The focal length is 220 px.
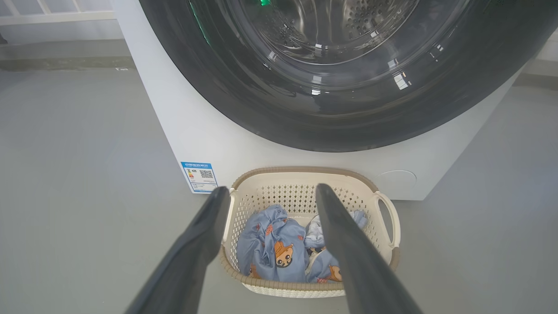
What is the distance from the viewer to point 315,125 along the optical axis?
360mm

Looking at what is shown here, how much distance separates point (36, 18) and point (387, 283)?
4.912 ft

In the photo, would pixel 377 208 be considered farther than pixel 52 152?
No

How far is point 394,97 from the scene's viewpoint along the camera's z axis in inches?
12.94

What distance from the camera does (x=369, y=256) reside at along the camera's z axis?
0.236 ft

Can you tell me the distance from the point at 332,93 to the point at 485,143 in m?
0.75

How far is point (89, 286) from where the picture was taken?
1.394ft

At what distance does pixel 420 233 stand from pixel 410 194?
3.52 inches

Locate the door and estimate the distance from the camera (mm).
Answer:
(306, 129), 364 mm

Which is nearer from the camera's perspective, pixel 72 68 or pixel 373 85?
pixel 373 85

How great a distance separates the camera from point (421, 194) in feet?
1.75

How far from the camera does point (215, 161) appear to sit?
475 millimetres

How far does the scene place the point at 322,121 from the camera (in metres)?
0.36

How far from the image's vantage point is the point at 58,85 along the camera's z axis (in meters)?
0.92

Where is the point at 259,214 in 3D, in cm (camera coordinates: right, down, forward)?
(-4.2, 12.0, 47.1)

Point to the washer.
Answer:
(206, 138)

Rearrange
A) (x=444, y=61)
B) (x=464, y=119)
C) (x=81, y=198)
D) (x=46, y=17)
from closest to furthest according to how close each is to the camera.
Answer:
(x=444, y=61) → (x=464, y=119) → (x=81, y=198) → (x=46, y=17)

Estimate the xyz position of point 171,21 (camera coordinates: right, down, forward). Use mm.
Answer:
(-130, -163, 261)

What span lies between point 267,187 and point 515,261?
1.850 feet
